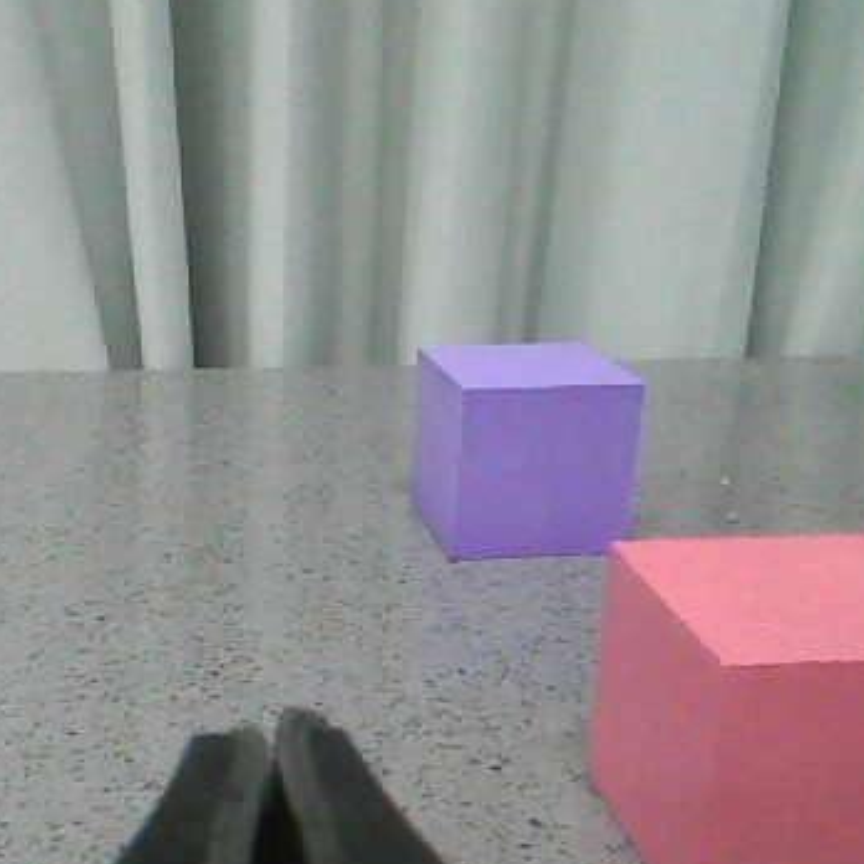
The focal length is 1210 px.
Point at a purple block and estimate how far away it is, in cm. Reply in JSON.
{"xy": [525, 445], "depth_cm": 39.6}
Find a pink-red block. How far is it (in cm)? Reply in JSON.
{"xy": [798, 736], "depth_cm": 22.3}
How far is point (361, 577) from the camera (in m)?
0.396
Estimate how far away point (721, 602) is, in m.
0.241
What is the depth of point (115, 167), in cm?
63.3
